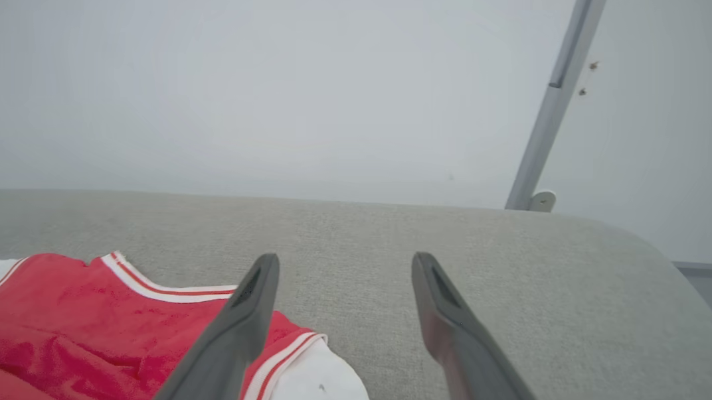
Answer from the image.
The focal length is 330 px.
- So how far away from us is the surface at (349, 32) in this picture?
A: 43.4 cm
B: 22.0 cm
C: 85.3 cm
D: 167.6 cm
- A
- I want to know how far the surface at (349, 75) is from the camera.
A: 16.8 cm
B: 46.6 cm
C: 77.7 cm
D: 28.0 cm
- B
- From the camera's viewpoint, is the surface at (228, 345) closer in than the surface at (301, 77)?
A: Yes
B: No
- A
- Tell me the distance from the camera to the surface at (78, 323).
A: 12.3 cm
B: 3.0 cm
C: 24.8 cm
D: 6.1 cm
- C
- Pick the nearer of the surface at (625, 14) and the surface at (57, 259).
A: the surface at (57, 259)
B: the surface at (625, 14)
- A
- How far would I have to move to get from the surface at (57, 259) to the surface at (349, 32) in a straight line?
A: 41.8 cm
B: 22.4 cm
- A
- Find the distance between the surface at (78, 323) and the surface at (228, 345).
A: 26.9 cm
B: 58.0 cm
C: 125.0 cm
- A
